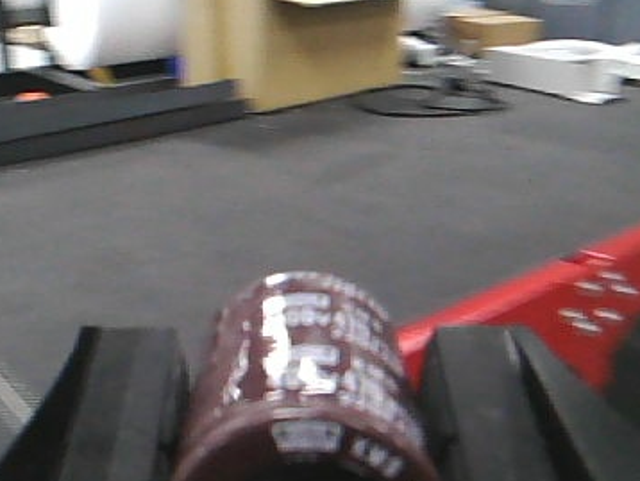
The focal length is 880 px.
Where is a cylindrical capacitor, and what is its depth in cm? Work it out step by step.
Pixel: (306, 394)
Opposite edges: (181, 438), (424, 438)
Size in the image = 424 - 181 = 243 px
Actual size ≈ 2.7 cm
Distance from the camera = focal length * actual size / size in the image = 880 * 2.7 / 243 = 9.8 cm
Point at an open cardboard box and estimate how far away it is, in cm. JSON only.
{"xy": [285, 27], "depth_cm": 169.1}
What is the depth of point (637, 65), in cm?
198.2
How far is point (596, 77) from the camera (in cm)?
184.5
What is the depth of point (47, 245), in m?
1.096
